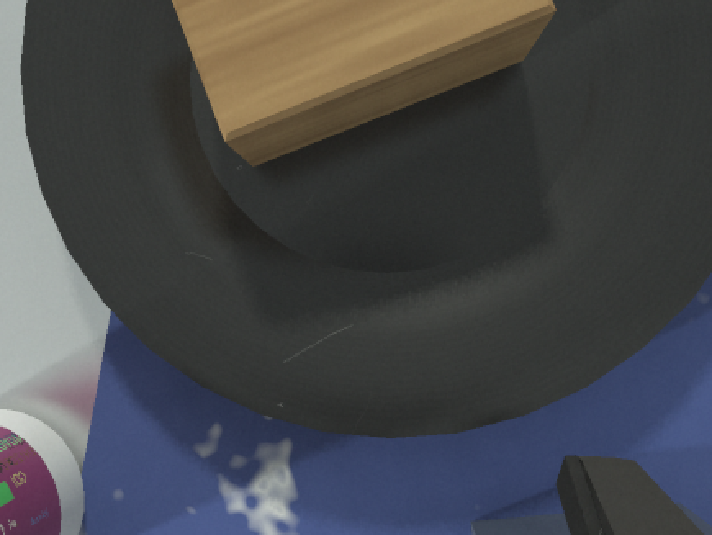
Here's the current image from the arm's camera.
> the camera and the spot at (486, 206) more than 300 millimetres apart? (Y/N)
N
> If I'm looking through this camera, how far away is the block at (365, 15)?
155 millimetres
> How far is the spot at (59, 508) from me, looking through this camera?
182 millimetres
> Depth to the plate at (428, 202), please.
192 millimetres
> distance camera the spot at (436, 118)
192 millimetres
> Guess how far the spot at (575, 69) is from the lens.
191 millimetres
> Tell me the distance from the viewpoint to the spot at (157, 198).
188 millimetres
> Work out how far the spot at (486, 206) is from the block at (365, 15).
63 millimetres
